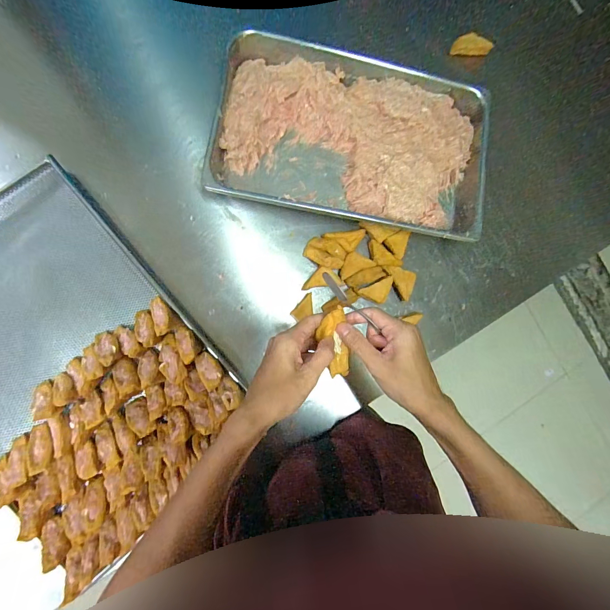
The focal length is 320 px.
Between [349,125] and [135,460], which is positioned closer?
[135,460]

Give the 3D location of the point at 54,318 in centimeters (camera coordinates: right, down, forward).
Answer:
(-50.6, 2.8, 64.8)

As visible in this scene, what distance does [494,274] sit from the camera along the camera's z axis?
2.336ft

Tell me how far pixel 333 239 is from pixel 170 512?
0.498m

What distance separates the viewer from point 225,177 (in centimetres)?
62.5

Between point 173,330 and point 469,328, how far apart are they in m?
0.601

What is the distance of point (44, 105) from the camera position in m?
1.059

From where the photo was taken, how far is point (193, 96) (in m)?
1.127

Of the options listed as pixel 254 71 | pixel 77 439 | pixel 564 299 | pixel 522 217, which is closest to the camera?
pixel 77 439

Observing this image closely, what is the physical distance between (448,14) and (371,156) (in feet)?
1.331

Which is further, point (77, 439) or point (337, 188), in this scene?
point (337, 188)

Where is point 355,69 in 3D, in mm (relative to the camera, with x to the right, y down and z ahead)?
(104, -481, 655)

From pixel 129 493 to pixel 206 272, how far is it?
1.324ft

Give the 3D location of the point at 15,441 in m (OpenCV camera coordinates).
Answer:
(-0.503, 0.238, 0.558)

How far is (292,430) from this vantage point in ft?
1.959

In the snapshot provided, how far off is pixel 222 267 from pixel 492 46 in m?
0.774

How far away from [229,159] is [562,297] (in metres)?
2.206

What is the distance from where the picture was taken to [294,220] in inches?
25.99

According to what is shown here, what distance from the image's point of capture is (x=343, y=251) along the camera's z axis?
0.645 m

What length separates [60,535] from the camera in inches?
20.72

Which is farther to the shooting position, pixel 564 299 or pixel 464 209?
pixel 564 299

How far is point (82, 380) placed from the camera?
0.545 m

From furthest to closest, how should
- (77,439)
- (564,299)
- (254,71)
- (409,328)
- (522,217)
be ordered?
(564,299) > (522,217) > (254,71) > (77,439) > (409,328)
